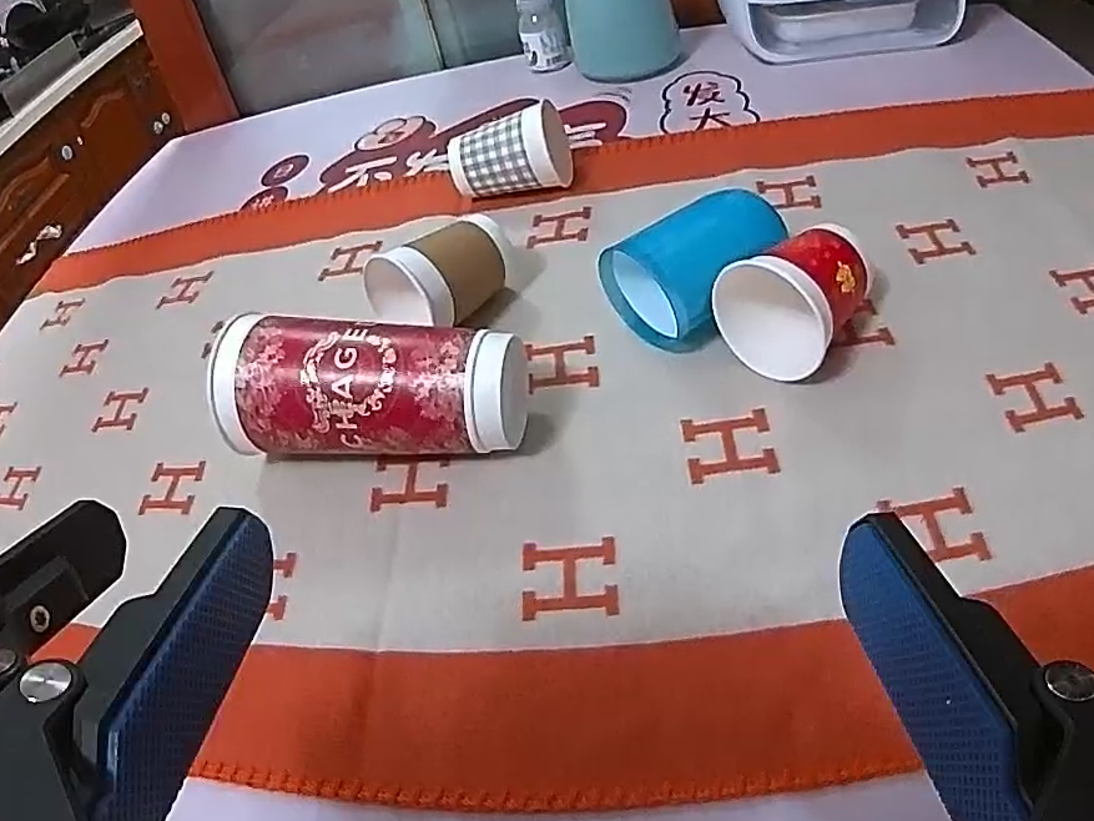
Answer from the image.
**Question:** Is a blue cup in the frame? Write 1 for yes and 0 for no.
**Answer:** 1

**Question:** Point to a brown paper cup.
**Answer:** (434,271)

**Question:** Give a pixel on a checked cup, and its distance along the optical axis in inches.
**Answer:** (509,150), 24 inches

